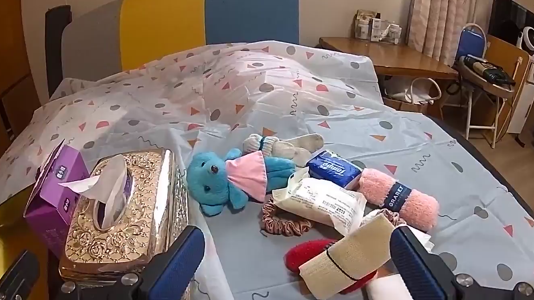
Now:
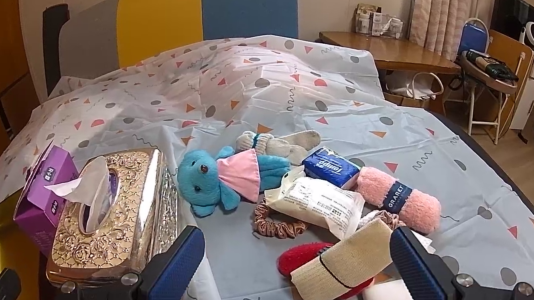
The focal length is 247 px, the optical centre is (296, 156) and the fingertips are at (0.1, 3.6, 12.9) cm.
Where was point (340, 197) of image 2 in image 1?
[343, 197]
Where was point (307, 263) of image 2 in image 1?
[314, 258]
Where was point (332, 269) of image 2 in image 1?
[338, 262]
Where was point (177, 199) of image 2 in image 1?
[186, 199]
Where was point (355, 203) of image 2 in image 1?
[357, 203]
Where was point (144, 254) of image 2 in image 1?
[161, 248]
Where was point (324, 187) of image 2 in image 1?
[329, 187]
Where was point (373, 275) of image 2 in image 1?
[376, 268]
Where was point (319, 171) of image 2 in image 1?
[323, 172]
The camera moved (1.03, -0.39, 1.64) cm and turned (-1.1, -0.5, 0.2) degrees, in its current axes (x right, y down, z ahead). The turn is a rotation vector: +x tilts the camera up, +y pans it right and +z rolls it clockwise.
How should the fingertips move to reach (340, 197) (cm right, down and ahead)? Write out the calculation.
In image 1: (343, 197)
Lens distortion: small
Without the rotation = (343, 197) rotated by (1.1, 0.5, -0.2) degrees = (345, 192)
Disparity in x = 345 − 340 = 5 px, too small to triangulate
Estimated depth ≈ 28.8 cm
Right of the camera = (x − centre x) × depth / focal length = (340 − 296) × 28.8 / 247 = 5.1 cm
Down from the camera = (y − centre y) × depth / focal length = (197 − 156) × 28.8 / 247 = 4.8 cm
Offset = (right, down, depth) − fingertips = (5.1, 4.8, 28.8) − (0.1, 3.6, 12.9) = (5.0, 1.2, 15.9) cm
If I closed now, would that point be between the fingertips? no
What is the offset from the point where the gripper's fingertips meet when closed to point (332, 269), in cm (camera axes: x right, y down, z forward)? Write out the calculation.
In image 1: (338, 262)
Lens distortion: small
Without the rotation = (338, 262) rotated by (1.1, 0.5, -0.2) degrees = (340, 256)
Disparity in y = 256 − 269 = -13 px
Pixels from centre = 256 − 156 = 100 px
Depth = (focal length × move down − pixels from centre × move ahead) / disparity = (247 × (-0.39) − 100 × 1.64) / (-13) = (-96.33 − 164) / (-13) = -260.33 / (-13) = 20.0 cm
Right of the camera ≈ 3.1 cm
Down from the camera ≈ 10.0 cm
Offset = (right, down, depth) − fingertips = (3.1, 10.0, 20.0) − (0.1, 3.6, 12.9) = (3.0, 6.4, 7.1) cm
If I closed now, would that point be between the fingertips? no
